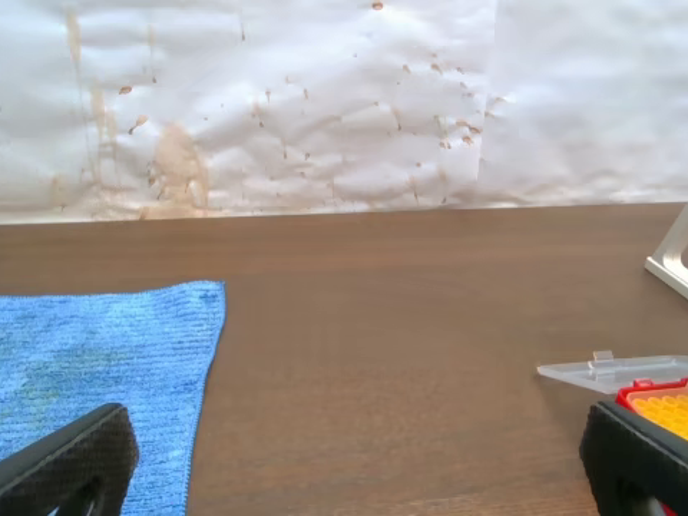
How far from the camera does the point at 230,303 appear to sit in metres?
0.440

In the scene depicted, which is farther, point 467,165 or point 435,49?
point 467,165

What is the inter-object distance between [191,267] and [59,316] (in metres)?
0.131

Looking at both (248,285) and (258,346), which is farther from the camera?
(248,285)

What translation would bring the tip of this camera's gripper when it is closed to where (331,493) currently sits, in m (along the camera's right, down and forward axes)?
(-0.008, 0.102, 0.174)

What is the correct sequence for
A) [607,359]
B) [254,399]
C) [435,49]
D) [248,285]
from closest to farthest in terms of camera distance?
1. [254,399]
2. [607,359]
3. [248,285]
4. [435,49]

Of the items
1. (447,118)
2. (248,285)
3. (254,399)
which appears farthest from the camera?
(447,118)

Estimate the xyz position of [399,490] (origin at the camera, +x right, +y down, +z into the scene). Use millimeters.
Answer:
(33, 138, 273)

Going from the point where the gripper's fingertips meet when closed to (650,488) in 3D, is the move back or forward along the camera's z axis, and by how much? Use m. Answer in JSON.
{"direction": "back", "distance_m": 0.026}

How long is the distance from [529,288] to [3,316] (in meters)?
0.493

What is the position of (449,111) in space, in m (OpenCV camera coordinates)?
(0.135, -0.188, 0.595)

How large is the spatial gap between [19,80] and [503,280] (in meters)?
0.573

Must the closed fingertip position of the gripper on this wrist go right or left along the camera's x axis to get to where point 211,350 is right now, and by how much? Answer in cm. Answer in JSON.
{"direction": "left", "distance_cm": 10.8}

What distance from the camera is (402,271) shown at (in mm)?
500

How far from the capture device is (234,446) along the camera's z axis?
0.975 ft

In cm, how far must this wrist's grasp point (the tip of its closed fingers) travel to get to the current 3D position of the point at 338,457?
21.6

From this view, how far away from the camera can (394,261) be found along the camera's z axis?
51.6 centimetres

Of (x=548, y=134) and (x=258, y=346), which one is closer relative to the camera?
(x=258, y=346)

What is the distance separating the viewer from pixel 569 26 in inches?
22.47

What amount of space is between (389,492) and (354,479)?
0.022m

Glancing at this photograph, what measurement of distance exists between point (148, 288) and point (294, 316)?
0.499 feet

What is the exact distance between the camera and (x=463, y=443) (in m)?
0.304

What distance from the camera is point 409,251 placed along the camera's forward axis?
537 millimetres

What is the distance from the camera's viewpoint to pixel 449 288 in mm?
469

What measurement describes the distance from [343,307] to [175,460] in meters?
0.201

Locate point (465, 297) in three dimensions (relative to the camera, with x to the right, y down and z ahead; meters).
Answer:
(0.119, 0.039, 0.456)

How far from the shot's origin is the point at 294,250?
1.757 feet
